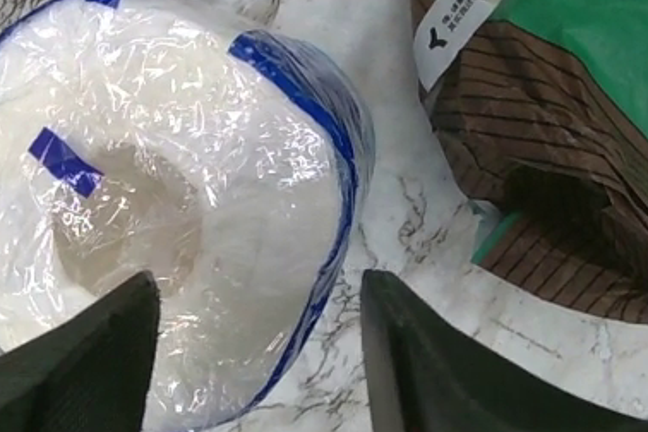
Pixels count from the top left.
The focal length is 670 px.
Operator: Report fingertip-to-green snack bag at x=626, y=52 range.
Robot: 0.111 m
